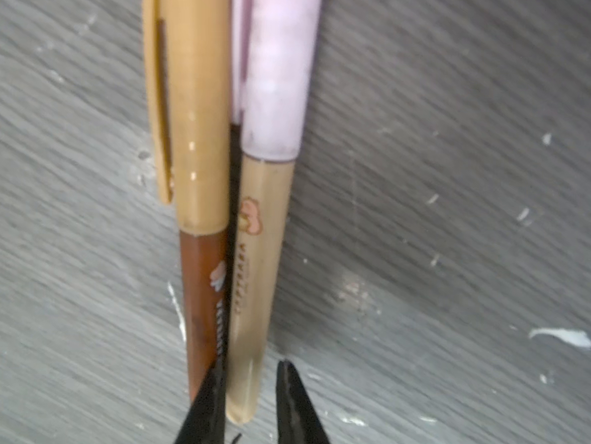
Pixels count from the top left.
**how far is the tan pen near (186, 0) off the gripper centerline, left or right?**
Left 1.4 centimetres

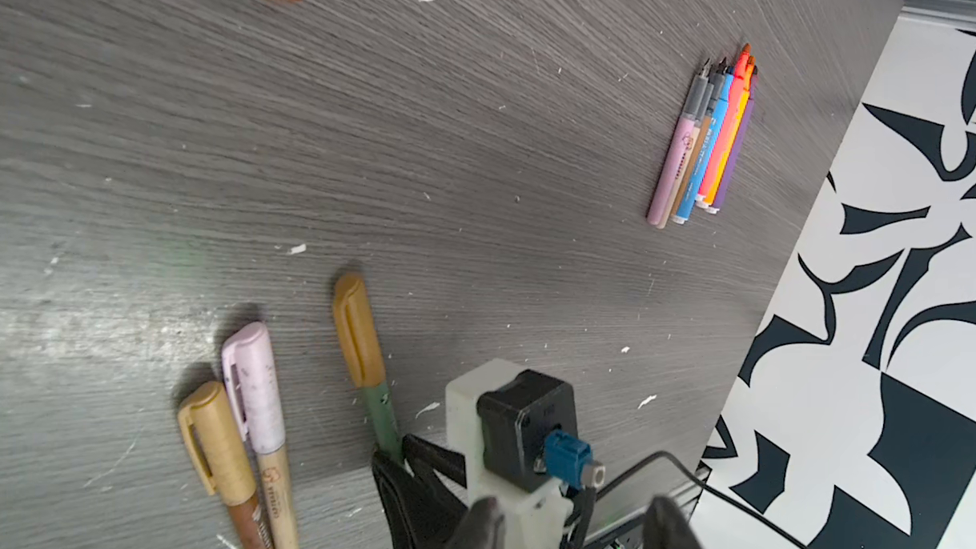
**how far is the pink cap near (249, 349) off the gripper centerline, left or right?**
Left 12.3 centimetres

